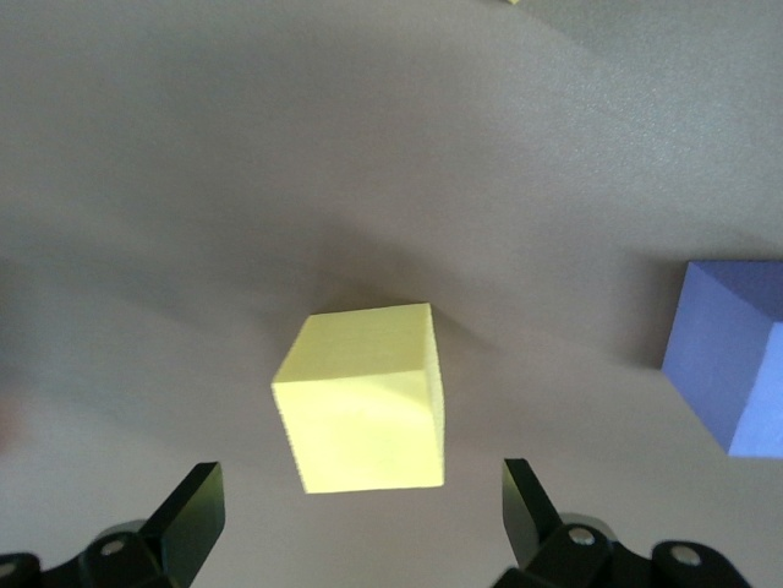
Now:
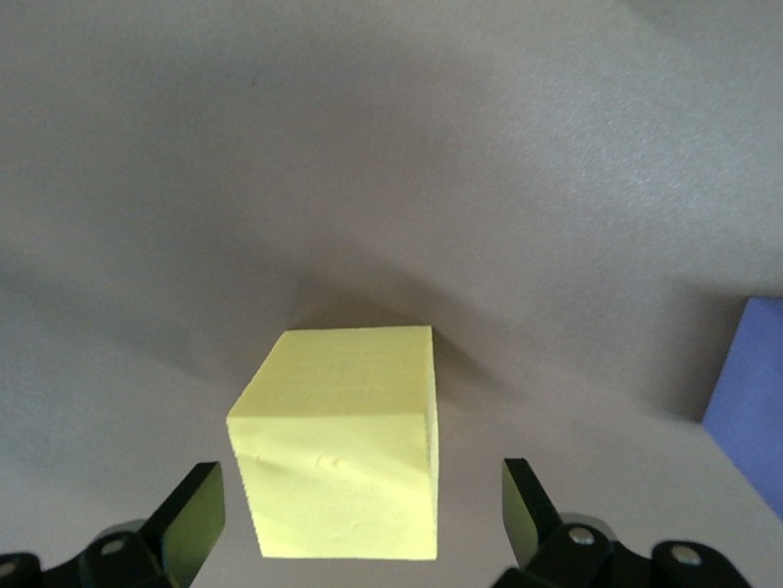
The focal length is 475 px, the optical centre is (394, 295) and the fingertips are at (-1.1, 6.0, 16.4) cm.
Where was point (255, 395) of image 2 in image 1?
[292, 365]
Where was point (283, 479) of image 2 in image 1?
[319, 429]
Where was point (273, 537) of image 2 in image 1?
[314, 476]
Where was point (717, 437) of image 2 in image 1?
[673, 380]
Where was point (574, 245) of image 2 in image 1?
[541, 228]
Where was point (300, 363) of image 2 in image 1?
[325, 339]
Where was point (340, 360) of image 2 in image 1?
[357, 335]
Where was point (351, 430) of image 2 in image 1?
[369, 387]
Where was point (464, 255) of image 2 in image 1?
[452, 241]
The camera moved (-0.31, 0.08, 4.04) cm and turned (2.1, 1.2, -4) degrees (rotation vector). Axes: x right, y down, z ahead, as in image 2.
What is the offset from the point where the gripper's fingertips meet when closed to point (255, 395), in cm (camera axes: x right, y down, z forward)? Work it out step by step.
Match in image 1: (292, 365)
Lens distortion: small
Without the rotation = (292, 365) rotated by (-2.1, -1.2, 4) degrees = (276, 376)
Shift in x = 276 - 255 = 21 px
Pixels from centre = 276 - 394 = -118 px
Depth = (focal length * move right - pixels from centre * move ahead) / shift = (475 * (-0.31) - (-118) * 4.04) / 21 = (-147.25 - (-476.72)) / 21 = 329.47 / 21 = 15.7 cm
Right of the camera = (x - centre x) * depth / focal length = (255 - 394) * 15.7 / 475 = -4.6 cm
Down from the camera = (y - centre y) * depth / focal length = (395 - 295) * 15.7 / 475 = 3.3 cm
From the fingertips = (right, down, depth) - fingertips = (-4.6, 3.3, 15.7) - (-1.1, 6.0, 16.4) = (-3.5, -2.7, -0.7) cm
Would closing now pinch that exact spot? no
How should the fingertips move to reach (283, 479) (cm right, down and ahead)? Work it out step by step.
Match in image 1: (319, 429)
Lens distortion: small
Without the rotation = (319, 429) rotated by (-2.1, -1.2, 4) degrees = (298, 443)
Shift in y = 443 - 479 = -36 px
Pixels from centre = 443 - 295 = 148 px
Depth = (focal length * move down - pixels from centre * move ahead) / shift = (475 * 0.08 - 148 * 4.04) / (-36) = (38 - 597.92) / (-36) = -559.92 / (-36) = 15.6 cm
Right of the camera = (x - centre x) * depth / focal length = (283 - 394) * 15.6 / 475 = -3.6 cm
Down from the camera = (y - centre y) * depth / focal length = (479 - 295) * 15.6 / 475 = 6.0 cm
From the fingertips = (right, down, depth) - fingertips = (-3.6, 6.0, 15.6) - (-1.1, 6.0, 16.4) = (-2.5, 0.0, -0.8) cm
Would closing now pinch that exact spot? maybe
